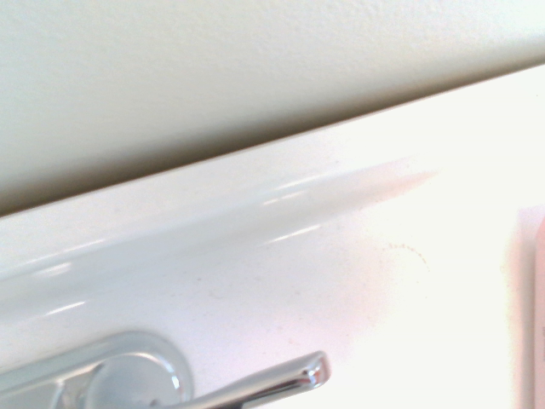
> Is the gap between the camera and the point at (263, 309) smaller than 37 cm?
yes
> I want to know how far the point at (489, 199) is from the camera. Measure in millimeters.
It's 265 mm away.
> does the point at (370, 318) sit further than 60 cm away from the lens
no
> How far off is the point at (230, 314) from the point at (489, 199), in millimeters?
Best guess: 143 mm.
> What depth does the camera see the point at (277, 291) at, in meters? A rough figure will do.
Depth: 0.24 m.
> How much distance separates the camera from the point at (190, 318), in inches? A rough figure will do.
Close to 9 in.
